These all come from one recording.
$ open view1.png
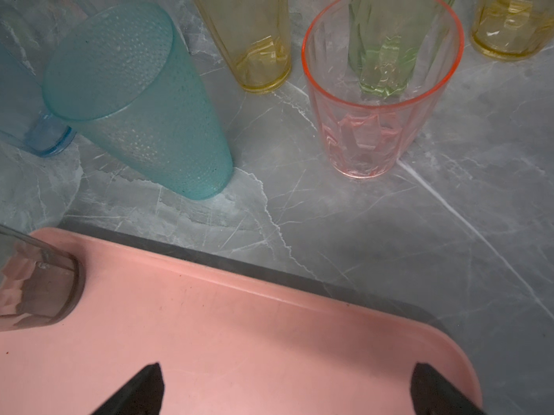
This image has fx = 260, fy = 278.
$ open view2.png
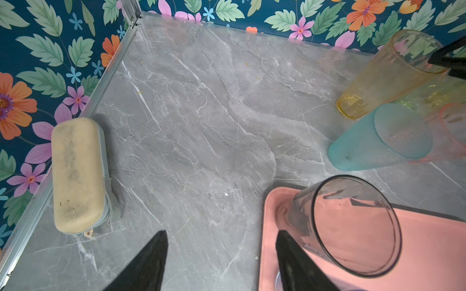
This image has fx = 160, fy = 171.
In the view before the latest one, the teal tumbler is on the left.
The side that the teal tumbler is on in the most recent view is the right.
